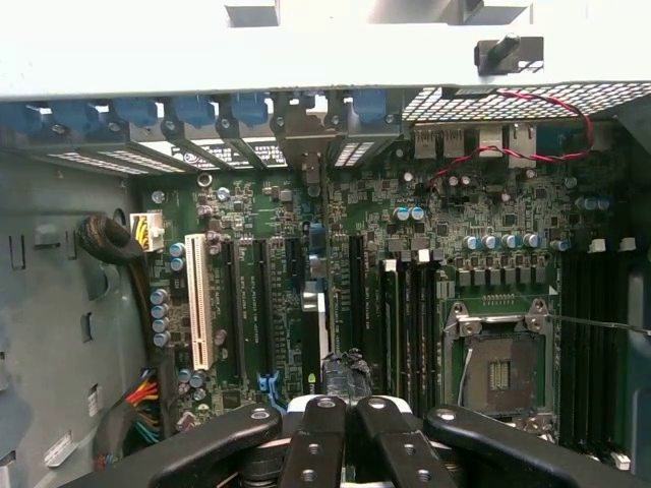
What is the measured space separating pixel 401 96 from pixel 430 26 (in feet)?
0.136

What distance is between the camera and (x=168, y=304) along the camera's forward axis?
26.0 centimetres

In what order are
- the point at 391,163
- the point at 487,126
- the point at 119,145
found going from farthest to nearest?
1. the point at 391,163
2. the point at 487,126
3. the point at 119,145

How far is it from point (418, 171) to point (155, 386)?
0.212 m

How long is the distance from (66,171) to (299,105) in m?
0.122

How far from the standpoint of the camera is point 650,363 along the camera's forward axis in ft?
0.853

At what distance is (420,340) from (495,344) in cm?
5.2

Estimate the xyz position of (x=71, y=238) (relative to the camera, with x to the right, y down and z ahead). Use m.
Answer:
(-0.122, -0.005, 0.192)

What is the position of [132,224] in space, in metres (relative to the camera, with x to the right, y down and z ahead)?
(-0.112, -0.014, 0.232)

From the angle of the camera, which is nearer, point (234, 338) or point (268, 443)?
point (268, 443)

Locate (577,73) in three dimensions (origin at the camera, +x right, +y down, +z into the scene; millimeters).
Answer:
(71, -49, 111)

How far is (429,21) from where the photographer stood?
0.268m

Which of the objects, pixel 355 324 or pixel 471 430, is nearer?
pixel 471 430

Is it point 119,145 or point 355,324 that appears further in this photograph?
point 355,324

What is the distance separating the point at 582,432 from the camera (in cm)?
27.5

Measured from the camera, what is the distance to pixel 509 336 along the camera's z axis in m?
0.269

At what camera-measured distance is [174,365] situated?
0.259 m

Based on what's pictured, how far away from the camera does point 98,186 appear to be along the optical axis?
0.217 m

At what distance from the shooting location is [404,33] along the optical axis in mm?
107

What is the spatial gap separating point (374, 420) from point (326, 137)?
100 mm

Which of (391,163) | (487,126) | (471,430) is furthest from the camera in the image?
(391,163)

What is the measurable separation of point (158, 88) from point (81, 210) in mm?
124

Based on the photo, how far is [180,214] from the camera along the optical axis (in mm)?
257
